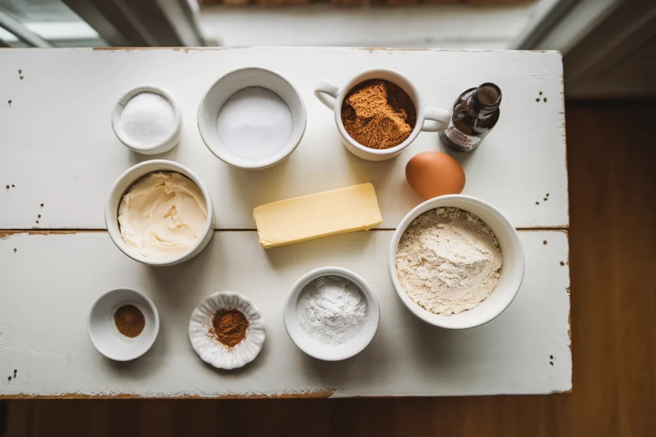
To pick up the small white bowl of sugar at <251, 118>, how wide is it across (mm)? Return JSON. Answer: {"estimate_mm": 103}
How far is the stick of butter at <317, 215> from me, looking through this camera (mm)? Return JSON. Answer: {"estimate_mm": 460}
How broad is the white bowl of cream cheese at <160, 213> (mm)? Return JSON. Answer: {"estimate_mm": 103}
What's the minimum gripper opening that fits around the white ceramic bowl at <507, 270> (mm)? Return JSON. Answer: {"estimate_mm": 119}
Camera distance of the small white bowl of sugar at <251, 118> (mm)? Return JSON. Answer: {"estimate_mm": 451}
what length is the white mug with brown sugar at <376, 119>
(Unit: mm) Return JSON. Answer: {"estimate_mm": 124}
